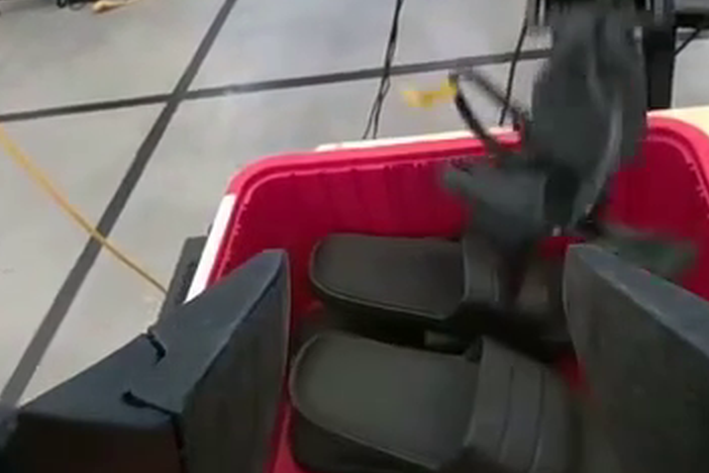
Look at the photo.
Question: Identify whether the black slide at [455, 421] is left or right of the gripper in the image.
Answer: right

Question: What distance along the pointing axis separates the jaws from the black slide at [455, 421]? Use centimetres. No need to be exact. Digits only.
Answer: 31

